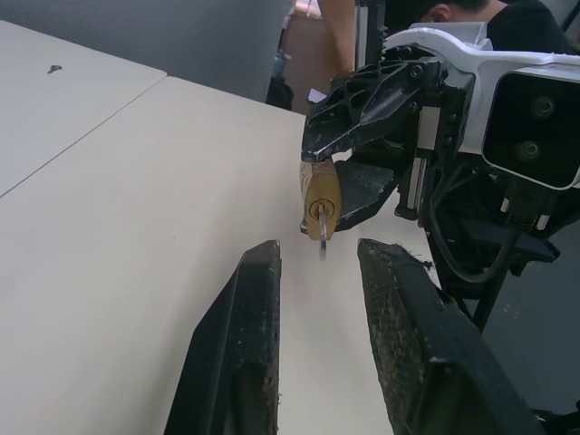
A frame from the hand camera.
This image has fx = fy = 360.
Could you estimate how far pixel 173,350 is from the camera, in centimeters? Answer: Close to 22.0 centimeters.
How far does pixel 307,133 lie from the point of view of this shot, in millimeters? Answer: The depth is 112 millimeters.
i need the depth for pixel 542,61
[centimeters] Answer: Close to 14.3 centimeters.
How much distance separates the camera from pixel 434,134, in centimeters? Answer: Pixel 434,134 sits about 15.4 centimeters away.
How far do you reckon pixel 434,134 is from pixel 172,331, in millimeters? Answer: 191 millimeters or so.
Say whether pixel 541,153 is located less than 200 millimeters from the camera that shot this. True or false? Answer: True.
